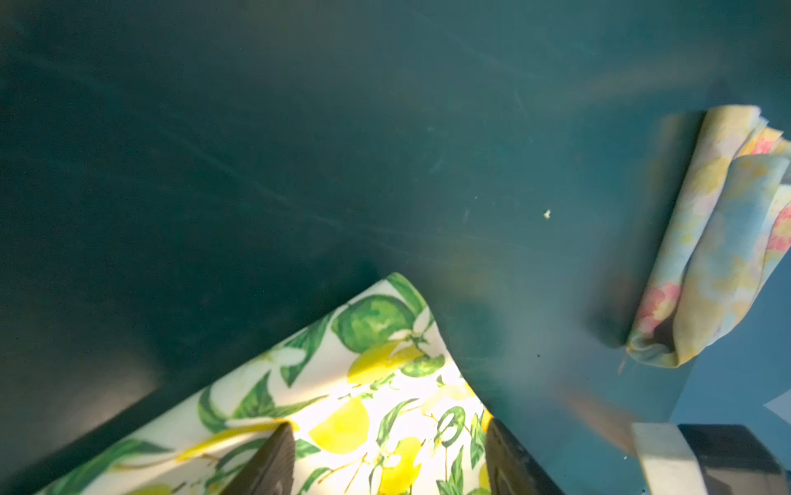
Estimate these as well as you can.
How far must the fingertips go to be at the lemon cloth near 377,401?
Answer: ~0.7 centimetres.
